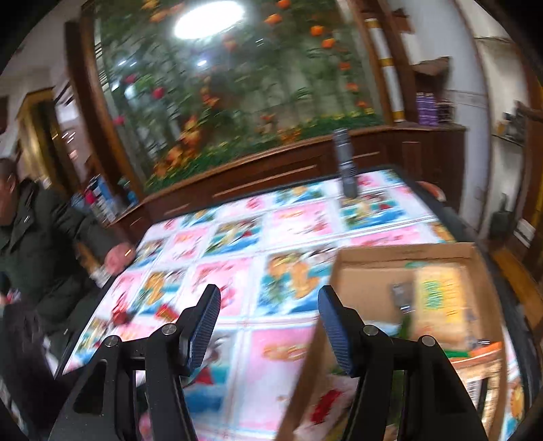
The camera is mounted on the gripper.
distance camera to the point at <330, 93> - 1.036 m
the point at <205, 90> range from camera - 0.994 m
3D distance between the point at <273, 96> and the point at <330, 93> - 0.355 m
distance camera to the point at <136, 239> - 1.368 m
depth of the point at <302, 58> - 0.909 m
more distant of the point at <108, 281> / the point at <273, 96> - the point at <273, 96>
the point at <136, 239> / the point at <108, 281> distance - 1.045 m
